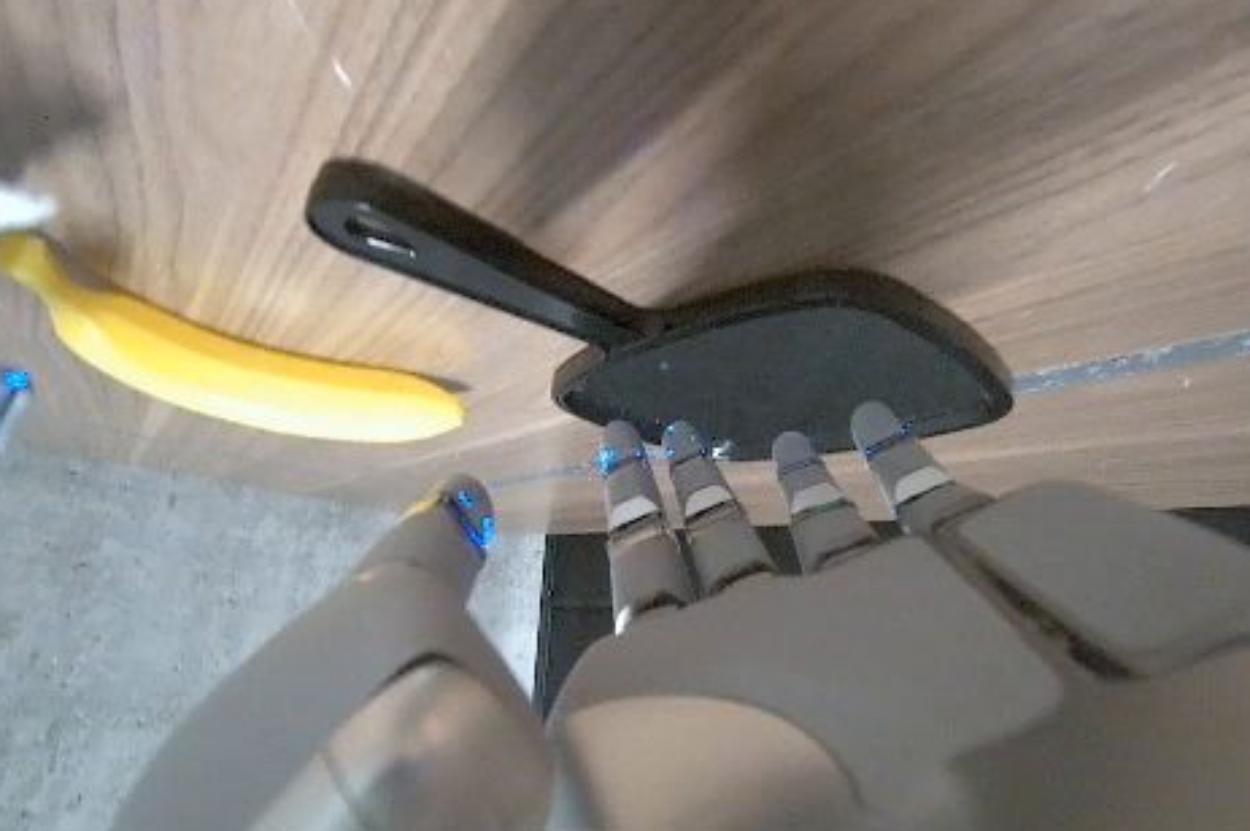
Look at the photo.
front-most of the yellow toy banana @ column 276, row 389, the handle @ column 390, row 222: handle
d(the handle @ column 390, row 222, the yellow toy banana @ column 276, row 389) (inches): 6.6
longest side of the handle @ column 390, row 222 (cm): 11.3
